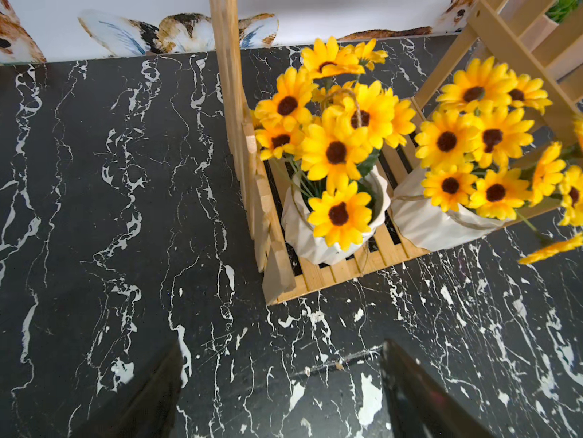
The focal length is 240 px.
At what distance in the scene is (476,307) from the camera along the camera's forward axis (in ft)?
0.977

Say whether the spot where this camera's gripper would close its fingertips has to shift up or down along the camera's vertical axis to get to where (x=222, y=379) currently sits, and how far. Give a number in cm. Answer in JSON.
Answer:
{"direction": "down", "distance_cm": 9.7}

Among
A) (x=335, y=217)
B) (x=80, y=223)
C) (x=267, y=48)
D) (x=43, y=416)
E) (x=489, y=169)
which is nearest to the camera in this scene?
(x=335, y=217)

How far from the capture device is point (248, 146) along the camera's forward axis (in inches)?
5.47

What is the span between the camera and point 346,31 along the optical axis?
452 millimetres

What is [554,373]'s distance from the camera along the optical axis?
28.5 centimetres

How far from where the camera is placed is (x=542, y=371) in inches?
11.17

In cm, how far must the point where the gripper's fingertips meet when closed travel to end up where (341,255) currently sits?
15.3

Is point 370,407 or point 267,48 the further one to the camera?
point 267,48

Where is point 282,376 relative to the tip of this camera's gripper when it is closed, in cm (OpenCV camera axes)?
(-0.6, 9.8, 15.0)

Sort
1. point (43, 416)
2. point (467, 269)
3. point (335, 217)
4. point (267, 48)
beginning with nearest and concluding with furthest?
point (335, 217), point (43, 416), point (467, 269), point (267, 48)

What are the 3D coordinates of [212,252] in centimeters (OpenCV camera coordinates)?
(-9.1, 3.6, 27.8)

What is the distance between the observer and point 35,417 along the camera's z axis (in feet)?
0.685

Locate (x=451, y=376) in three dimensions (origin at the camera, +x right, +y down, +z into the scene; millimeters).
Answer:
(169, 156, 268)

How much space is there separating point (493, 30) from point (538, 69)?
6.8 cm

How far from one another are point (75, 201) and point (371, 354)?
0.370m

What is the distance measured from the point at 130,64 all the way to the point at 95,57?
7.8 cm

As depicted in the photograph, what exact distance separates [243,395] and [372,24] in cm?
57.8

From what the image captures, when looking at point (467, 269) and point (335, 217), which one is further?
point (467, 269)

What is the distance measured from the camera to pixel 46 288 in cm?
24.2

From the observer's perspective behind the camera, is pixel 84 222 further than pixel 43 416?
Yes

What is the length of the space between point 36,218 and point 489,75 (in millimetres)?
430

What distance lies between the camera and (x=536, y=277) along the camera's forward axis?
322 millimetres

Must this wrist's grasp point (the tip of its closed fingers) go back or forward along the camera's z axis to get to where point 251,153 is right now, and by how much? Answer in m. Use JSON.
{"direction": "forward", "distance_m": 0.043}

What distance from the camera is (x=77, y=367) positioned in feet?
0.738

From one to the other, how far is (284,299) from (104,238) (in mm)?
210

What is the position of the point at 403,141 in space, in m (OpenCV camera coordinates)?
(0.068, -0.044, 0.150)
